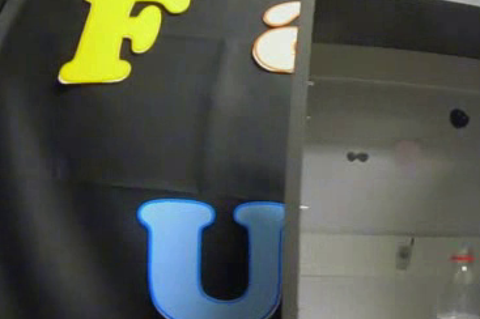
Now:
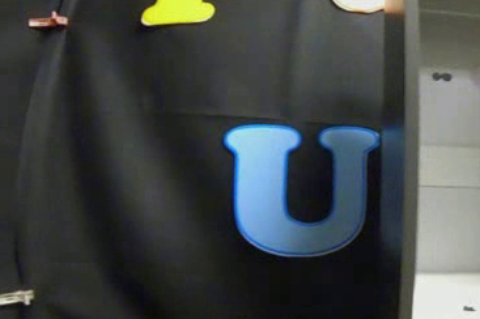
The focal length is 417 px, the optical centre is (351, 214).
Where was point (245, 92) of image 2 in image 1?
[160, 161]
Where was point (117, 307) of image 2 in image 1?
out of view
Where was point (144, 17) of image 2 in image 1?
[61, 74]
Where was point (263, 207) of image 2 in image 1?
[178, 283]
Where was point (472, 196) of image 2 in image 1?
[385, 287]
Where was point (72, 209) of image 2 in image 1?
out of view
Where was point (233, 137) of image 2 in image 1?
[146, 212]
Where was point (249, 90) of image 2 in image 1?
[164, 159]
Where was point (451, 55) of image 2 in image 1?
[368, 130]
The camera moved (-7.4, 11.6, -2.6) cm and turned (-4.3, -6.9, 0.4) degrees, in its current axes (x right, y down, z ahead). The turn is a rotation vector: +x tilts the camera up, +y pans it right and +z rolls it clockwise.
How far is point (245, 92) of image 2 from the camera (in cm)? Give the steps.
In image 1: (160, 161)
Lens distortion: too large to triangulate
Estimated depth ≈ 84.7 cm
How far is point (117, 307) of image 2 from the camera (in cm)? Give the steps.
In image 1: out of view, so can't triangulate
Estimated depth ≈ 83.3 cm
